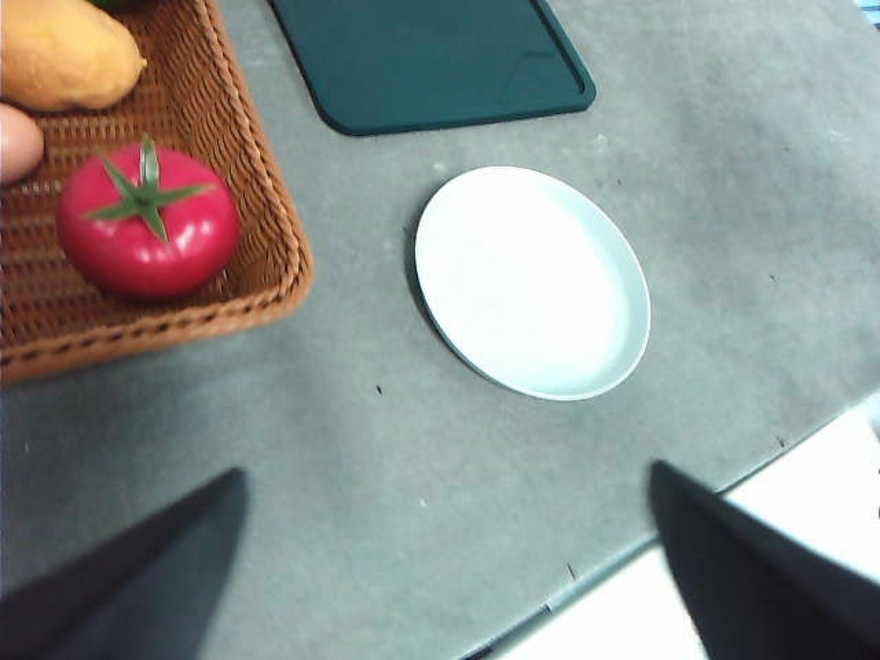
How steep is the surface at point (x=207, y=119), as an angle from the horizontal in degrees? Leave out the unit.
66

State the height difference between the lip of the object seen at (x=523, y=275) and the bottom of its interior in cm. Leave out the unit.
1.4

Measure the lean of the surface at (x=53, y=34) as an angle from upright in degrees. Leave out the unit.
66

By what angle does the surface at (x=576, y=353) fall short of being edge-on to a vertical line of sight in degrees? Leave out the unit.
88

